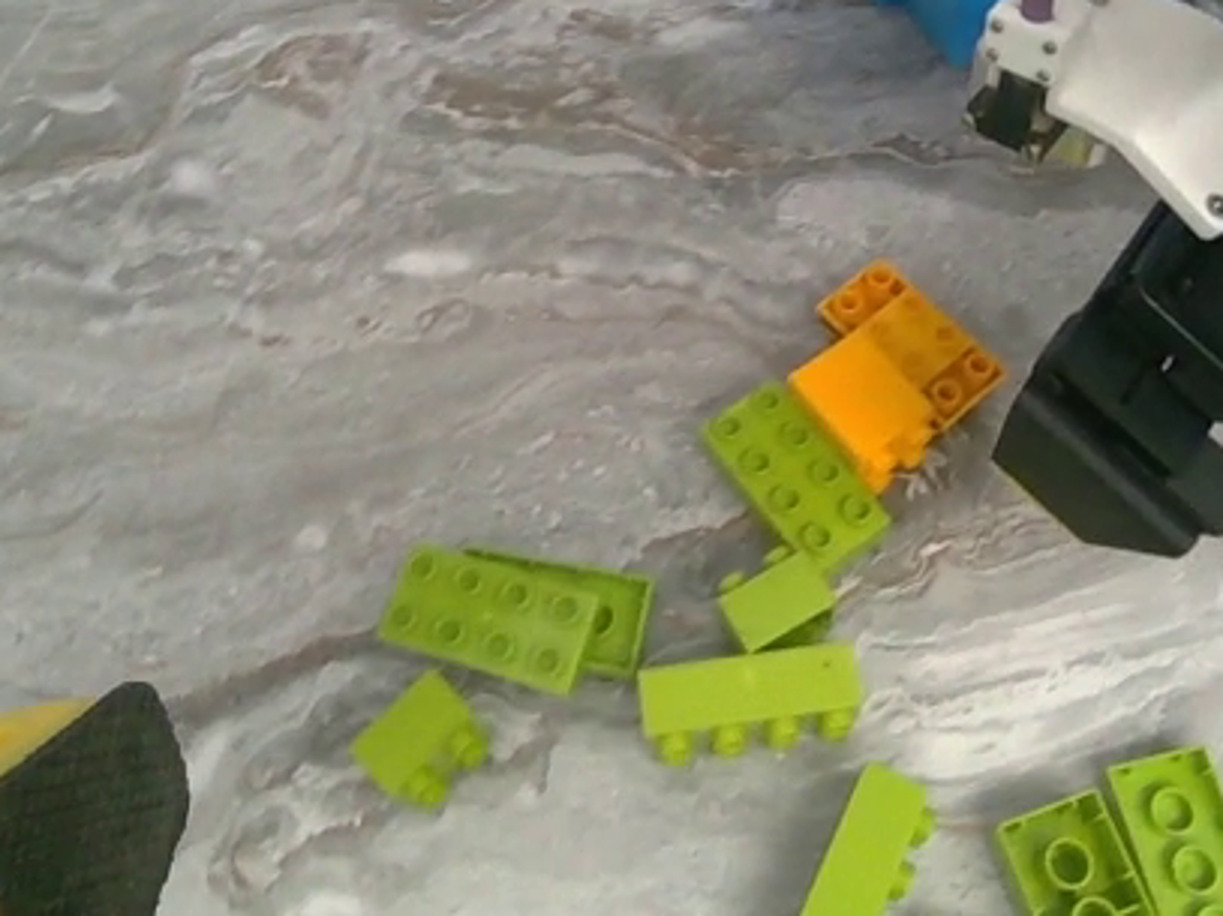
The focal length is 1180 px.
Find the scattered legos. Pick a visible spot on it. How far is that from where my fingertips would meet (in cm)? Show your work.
Where the fingertips would meet: at (740, 766), depth ≈ 9.3 cm
Scattered legos: at (785, 593), depth ≈ 35.6 cm
Ahead = object depth - fingertip depth = 35.6 - 9.3 = 26.3 cm
Right of the fingertips ≈ 1.7 cm
Down from the fingertips ≈ 4.6 cm
Distance = √(ahead² + right² + down²) = √(26.3² + 1.7² + 4.6²) = 26.8 cm
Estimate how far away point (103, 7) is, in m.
0.53
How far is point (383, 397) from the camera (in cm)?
42.6
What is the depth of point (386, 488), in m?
0.41
